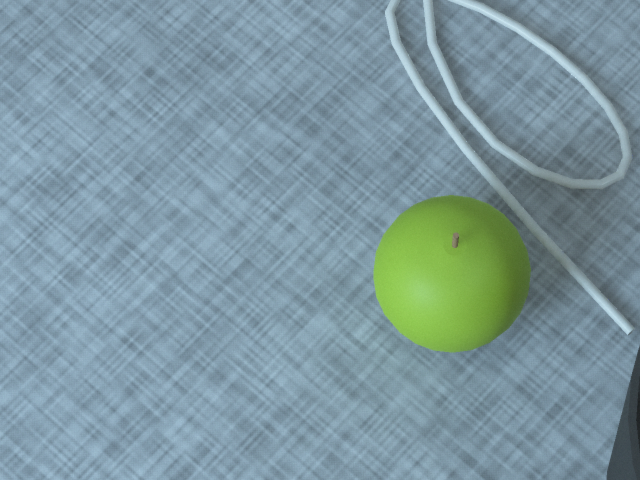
Along the camera's viewing axis, the spot at (x=427, y=269) is 36 inches out.
The real-world distance between the spot at (x=483, y=252) and the spot at (x=427, y=269) is approximately 1 inch.
The camera is separated from the spot at (x=423, y=304) by 36 inches.
The camera sees the spot at (x=483, y=252) at a depth of 36 inches.
